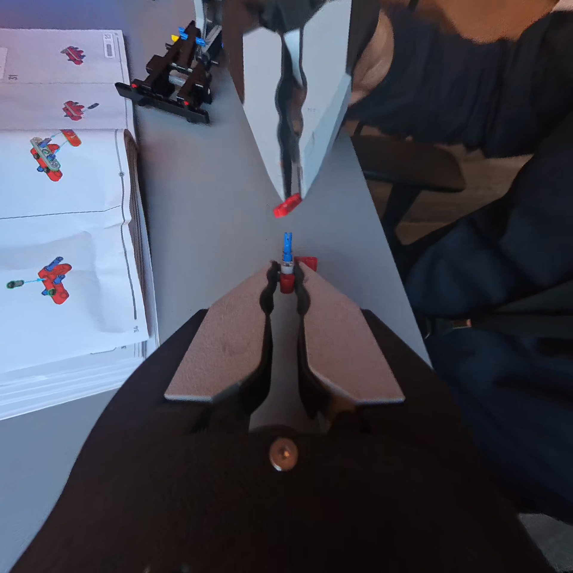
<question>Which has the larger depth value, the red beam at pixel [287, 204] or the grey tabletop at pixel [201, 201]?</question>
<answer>grey tabletop</answer>
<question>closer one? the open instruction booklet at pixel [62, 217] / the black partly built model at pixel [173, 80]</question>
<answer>open instruction booklet</answer>
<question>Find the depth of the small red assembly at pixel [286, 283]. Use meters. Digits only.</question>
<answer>0.132</answer>
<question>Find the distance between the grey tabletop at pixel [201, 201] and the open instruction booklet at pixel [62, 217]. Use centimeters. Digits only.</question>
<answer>9.1</answer>
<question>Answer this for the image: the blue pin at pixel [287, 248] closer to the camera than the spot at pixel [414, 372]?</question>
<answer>No</answer>
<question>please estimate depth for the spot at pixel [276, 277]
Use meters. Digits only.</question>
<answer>0.132</answer>
